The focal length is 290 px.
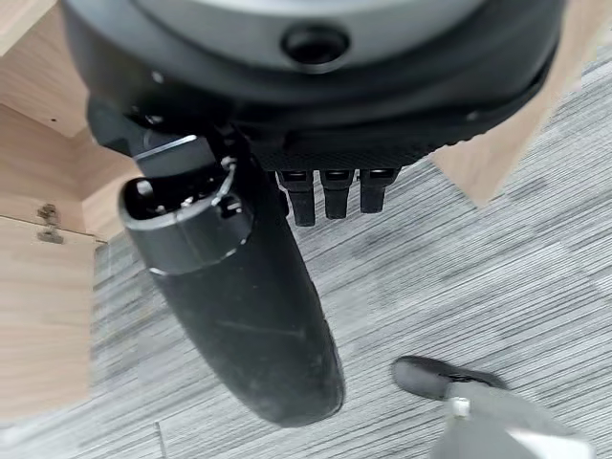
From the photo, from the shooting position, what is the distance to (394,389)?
54.7 cm

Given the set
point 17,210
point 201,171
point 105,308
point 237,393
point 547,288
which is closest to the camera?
point 201,171

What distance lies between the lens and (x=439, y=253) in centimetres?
55.3

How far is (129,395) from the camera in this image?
2.515ft

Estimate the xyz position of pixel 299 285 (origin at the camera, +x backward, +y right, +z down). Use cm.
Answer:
(-7.8, -0.1, 1.3)

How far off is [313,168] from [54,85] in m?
0.818

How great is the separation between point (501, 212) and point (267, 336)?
0.592m

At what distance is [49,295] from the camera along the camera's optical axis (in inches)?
26.44

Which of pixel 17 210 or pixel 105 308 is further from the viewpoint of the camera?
pixel 105 308

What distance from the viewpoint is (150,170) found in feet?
0.198

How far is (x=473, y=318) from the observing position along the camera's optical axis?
518mm

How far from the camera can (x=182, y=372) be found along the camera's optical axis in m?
0.705

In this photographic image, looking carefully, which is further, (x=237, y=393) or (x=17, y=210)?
(x=17, y=210)

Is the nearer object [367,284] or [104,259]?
[367,284]

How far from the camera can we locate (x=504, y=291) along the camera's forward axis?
507mm

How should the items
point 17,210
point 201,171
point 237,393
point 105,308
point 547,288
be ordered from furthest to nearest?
1. point 105,308
2. point 17,210
3. point 547,288
4. point 237,393
5. point 201,171

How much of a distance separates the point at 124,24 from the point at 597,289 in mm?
663

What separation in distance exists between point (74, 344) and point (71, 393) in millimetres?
109

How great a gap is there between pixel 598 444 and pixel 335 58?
0.685 metres

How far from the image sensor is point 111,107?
0.055 metres

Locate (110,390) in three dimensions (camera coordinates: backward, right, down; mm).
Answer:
(-792, -537, 418)

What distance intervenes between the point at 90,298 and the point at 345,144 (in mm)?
901

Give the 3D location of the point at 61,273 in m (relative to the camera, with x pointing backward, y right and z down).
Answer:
(-0.702, -0.594, 0.083)
